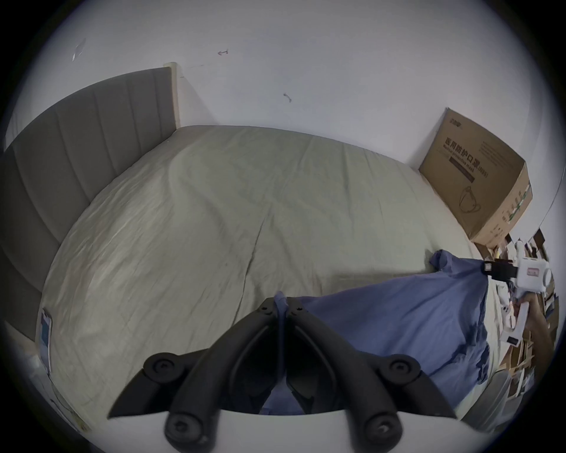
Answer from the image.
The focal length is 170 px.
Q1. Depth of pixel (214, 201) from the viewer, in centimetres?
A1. approximately 33.6 centimetres

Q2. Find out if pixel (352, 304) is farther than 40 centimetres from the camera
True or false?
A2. false

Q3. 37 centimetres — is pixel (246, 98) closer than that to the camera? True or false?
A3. false

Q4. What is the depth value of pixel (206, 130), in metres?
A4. approximately 0.651 metres

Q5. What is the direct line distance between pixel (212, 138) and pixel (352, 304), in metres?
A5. approximately 0.713 metres

